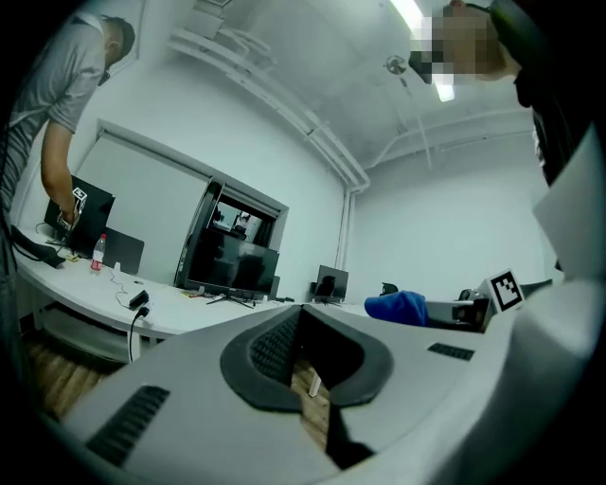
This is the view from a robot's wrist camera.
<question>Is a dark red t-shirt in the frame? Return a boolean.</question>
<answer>false</answer>
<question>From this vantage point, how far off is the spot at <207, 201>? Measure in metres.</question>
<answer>1.2 m</answer>
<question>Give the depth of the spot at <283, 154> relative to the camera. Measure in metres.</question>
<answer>1.6 m</answer>
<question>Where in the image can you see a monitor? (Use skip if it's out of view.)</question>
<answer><231, 267></answer>
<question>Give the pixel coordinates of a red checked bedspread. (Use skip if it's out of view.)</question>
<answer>skip</answer>
